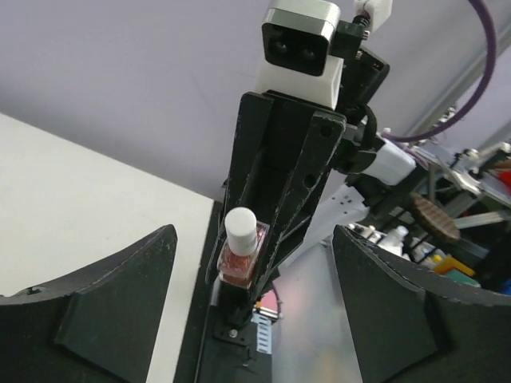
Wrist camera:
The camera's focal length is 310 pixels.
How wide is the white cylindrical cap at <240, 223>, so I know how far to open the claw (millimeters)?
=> 15 millimetres
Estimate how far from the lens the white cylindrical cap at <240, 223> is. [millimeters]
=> 158 millimetres
